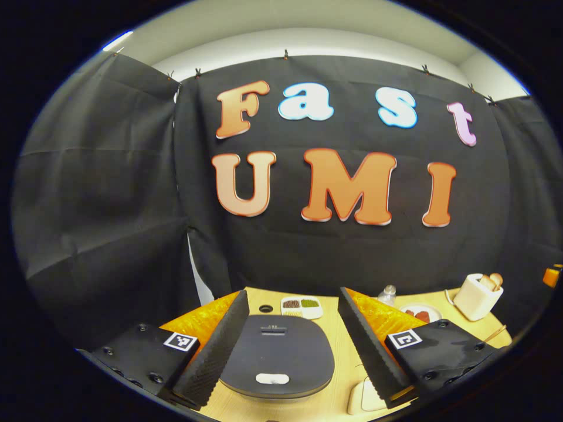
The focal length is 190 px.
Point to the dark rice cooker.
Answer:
[277, 357]

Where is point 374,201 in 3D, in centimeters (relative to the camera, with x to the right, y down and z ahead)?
(35.5, -4.1, 65.5)

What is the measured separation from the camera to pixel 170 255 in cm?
78.5

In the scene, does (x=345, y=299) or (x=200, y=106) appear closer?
(x=345, y=299)

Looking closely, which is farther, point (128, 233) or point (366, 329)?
point (128, 233)

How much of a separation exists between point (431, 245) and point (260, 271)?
0.81 meters

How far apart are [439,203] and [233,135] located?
0.97 meters

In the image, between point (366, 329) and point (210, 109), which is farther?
point (210, 109)

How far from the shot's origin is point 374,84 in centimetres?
56.7

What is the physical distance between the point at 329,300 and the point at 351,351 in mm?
320

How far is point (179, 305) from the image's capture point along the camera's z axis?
2.574 feet

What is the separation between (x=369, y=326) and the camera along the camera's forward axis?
8.4cm

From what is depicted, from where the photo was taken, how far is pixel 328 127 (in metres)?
0.66

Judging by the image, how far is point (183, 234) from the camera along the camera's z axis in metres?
0.89

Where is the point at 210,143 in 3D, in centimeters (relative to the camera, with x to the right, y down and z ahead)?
(-35.0, -37.6, 81.6)

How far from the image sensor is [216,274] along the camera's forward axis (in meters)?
0.98

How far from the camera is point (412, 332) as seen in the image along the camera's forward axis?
59 millimetres

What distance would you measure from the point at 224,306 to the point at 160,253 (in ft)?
2.65
